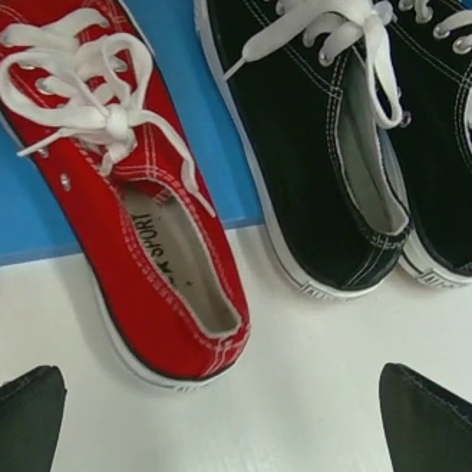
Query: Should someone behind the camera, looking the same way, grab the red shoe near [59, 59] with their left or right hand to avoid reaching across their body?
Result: Left.
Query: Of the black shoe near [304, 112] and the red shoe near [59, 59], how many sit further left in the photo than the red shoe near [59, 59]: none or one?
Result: None.
